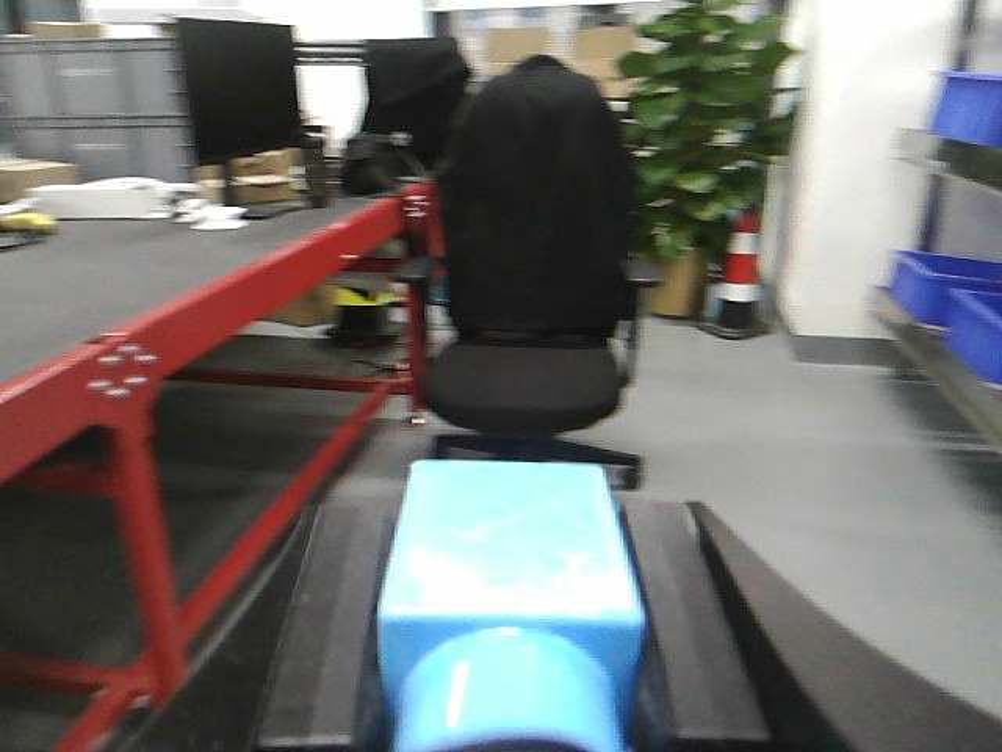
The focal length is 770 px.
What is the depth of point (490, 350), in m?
1.993
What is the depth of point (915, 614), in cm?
161.6
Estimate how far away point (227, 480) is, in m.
2.169
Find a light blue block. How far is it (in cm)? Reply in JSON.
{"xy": [509, 547], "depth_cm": 9.3}
